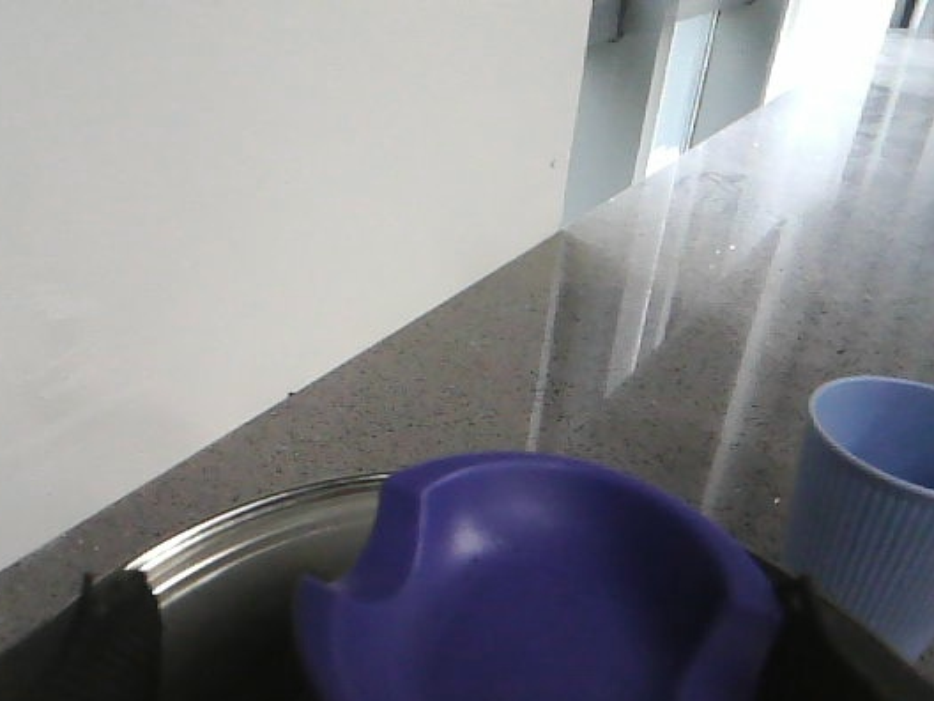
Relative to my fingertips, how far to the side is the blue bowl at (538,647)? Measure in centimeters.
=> right: 1.1
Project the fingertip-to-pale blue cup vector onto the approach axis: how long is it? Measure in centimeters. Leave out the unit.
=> 17.3
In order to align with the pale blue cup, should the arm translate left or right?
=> right
